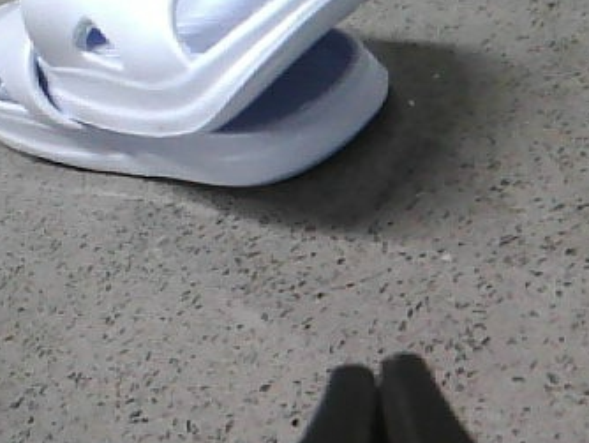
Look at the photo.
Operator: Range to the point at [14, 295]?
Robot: About 13.1 in.
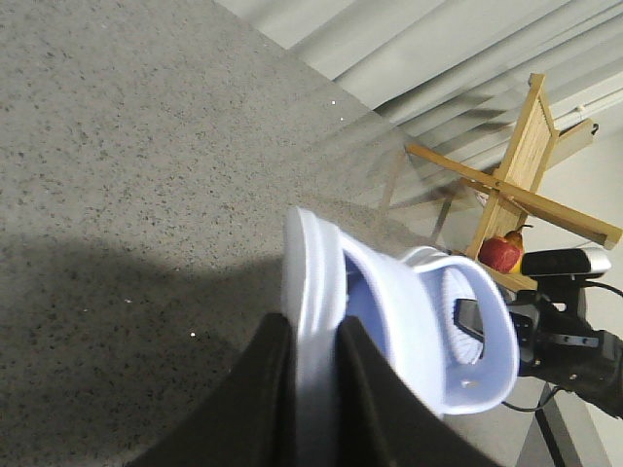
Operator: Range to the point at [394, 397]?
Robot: About 3.1 in.
